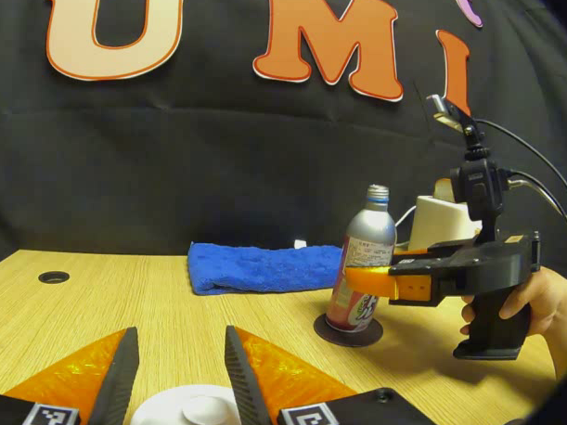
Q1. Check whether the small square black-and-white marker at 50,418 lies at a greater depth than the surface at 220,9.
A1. No.

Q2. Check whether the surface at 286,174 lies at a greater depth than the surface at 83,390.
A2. Yes.

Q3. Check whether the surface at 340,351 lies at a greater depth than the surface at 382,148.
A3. No.

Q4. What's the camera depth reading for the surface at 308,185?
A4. Around 0.620 metres.

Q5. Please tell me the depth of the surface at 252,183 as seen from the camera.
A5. Around 0.575 metres.

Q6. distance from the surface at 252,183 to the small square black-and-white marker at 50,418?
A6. Around 0.547 metres.

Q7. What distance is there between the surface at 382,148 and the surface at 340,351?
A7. Around 0.485 metres.

